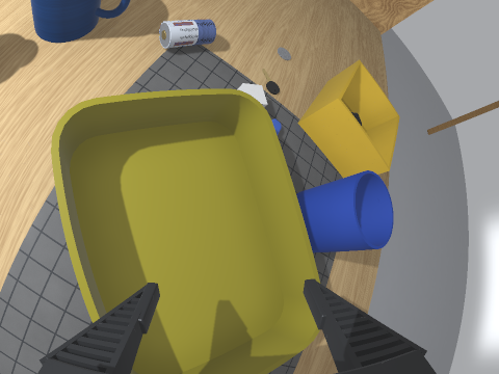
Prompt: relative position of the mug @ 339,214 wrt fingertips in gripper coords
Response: 3.9in right, 0.5in up, 3.4in forward.

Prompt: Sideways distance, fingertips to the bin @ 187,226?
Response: 1.5in left.

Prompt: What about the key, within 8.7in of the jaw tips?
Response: No.

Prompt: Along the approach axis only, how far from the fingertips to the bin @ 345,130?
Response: 7.1in.

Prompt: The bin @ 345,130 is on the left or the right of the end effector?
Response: Right.

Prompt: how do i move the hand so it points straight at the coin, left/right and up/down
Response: 3.4in right, 8.2in up.

